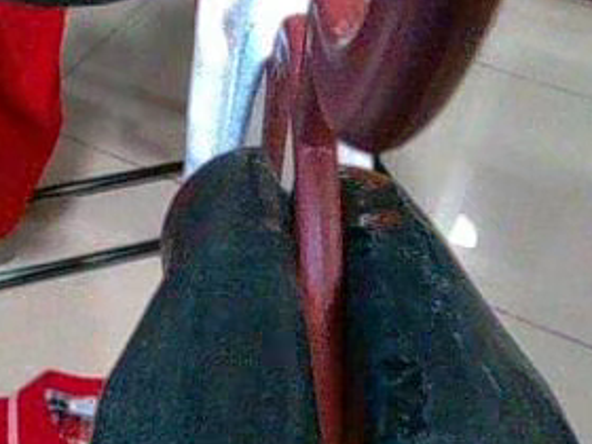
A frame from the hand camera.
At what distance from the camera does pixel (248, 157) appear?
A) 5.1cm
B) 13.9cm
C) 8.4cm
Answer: C
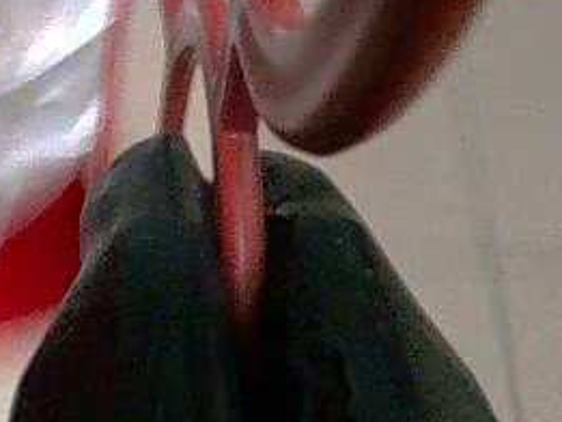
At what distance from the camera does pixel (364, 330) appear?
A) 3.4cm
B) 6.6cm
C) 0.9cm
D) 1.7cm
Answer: B
